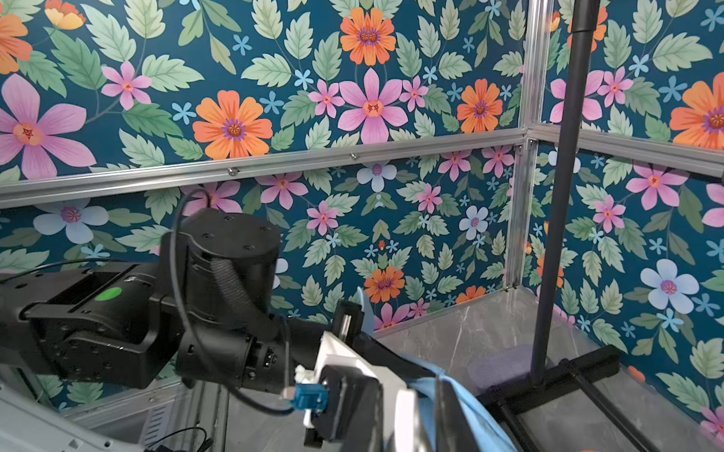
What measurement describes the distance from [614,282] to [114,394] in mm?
992

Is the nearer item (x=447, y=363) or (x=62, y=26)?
(x=62, y=26)

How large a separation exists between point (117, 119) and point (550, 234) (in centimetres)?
65.9

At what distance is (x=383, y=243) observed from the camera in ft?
2.403

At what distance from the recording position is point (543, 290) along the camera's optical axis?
449 mm

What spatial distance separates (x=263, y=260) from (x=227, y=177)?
0.371 meters

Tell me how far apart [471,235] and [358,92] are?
1.418 feet

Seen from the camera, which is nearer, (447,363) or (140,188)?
(140,188)

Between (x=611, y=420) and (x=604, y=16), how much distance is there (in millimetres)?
644

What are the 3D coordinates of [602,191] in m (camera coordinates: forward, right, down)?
(0.561, 0.466, -0.063)

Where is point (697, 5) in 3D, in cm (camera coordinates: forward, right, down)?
(37.0, 45.4, -28.0)

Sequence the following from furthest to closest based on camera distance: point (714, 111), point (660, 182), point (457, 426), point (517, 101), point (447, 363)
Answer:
point (517, 101) > point (447, 363) > point (660, 182) > point (714, 111) > point (457, 426)

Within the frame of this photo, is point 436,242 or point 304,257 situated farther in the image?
point 436,242

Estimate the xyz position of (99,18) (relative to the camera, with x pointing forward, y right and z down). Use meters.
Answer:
(0.483, -0.357, -0.267)

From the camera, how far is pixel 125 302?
0.847 ft

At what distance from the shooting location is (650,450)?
0.425 metres

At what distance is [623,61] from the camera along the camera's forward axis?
0.480 meters

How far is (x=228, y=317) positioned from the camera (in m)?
0.239

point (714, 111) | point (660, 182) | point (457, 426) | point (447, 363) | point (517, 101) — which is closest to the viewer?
point (457, 426)

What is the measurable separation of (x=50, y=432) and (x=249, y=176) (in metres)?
0.360

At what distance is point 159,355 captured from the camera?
253mm

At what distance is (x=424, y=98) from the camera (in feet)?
2.106

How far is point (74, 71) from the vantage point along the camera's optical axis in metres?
0.496
